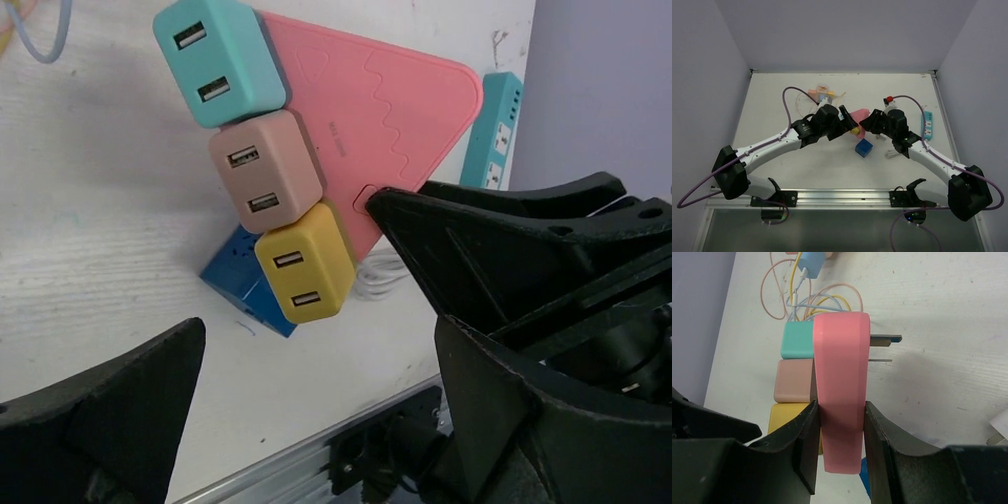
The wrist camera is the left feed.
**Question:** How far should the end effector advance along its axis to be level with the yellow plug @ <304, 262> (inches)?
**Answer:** about 0.9 inches

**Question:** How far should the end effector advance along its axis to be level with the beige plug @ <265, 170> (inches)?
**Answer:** about 1.6 inches

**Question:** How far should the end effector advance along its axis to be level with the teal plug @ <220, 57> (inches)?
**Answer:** about 2.3 inches

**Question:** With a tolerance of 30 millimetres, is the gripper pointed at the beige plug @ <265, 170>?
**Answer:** no

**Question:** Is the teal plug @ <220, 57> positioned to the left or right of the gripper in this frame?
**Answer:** left

